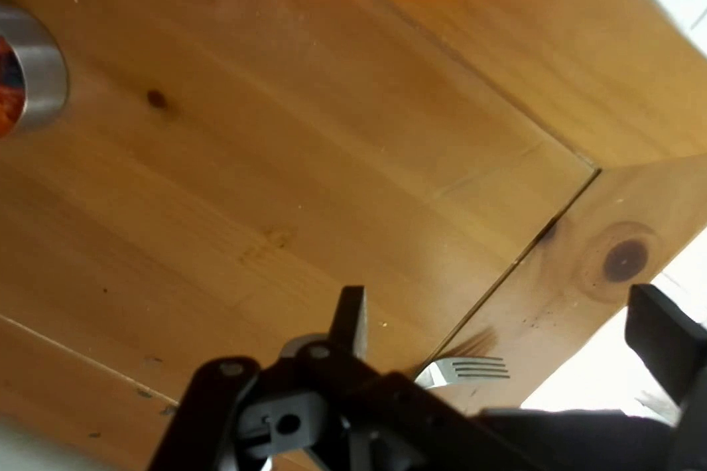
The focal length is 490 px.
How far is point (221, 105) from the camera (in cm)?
27.2
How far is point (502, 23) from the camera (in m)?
0.254
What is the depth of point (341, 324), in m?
0.130
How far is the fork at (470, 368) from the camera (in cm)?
34.0
